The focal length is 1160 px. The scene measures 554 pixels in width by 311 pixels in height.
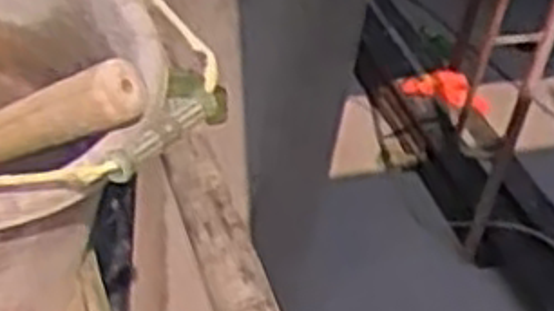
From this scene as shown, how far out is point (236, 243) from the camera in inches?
31.49

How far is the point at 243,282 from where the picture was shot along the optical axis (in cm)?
77.5

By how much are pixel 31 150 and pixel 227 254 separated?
0.714 ft

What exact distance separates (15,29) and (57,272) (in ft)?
0.603

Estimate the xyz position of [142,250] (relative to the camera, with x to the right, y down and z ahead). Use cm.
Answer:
(-24.0, 17.0, 205.9)

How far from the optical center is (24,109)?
607mm

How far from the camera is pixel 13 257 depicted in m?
0.599

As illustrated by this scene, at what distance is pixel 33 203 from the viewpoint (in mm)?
545

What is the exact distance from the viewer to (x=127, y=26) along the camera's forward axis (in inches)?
26.03

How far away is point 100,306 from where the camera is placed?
74.9cm

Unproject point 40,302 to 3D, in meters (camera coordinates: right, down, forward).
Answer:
(-0.138, 0.087, 0.671)

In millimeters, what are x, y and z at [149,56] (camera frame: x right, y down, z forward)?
(-72, -56, 653)

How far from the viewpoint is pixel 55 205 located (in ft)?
1.818

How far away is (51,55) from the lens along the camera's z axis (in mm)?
749

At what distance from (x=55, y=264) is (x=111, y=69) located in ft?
0.468
